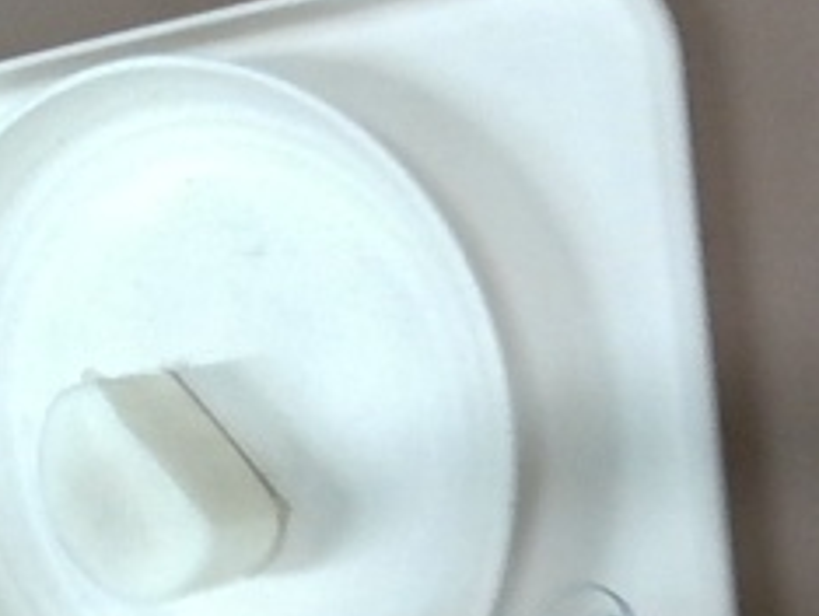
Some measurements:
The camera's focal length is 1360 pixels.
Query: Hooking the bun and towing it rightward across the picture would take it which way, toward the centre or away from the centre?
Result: toward the centre
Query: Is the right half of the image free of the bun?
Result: yes
